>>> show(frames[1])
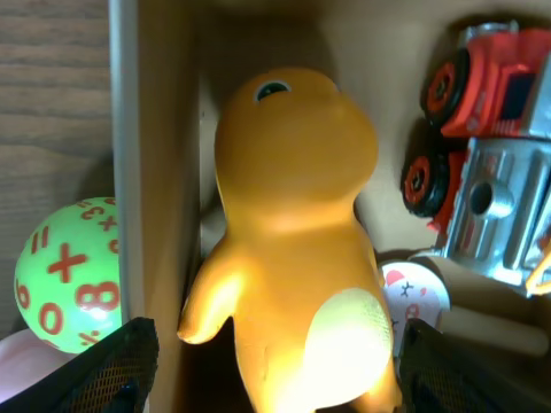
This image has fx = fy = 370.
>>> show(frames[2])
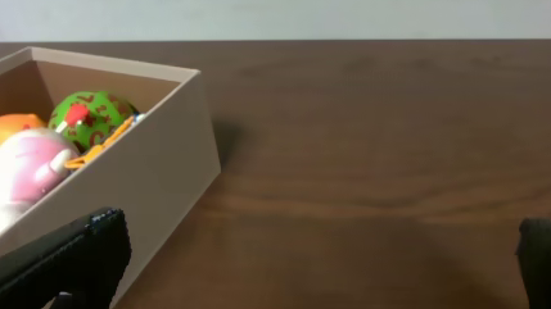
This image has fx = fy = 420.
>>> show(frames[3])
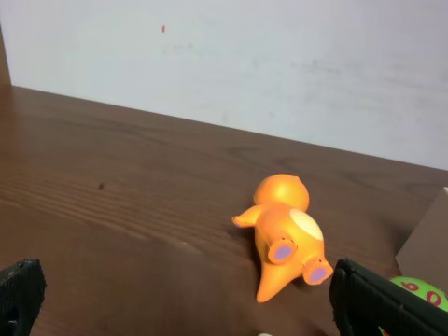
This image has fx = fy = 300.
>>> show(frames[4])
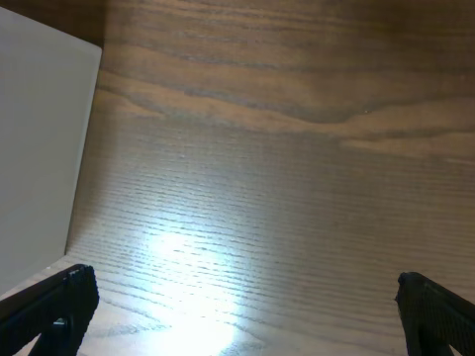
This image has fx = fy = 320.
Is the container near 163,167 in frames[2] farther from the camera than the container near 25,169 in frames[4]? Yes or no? yes
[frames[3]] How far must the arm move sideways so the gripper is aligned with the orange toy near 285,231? right 0.093 metres
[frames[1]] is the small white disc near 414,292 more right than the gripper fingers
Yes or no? yes
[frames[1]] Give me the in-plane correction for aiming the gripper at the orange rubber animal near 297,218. right 0.010 metres; up 0.014 metres
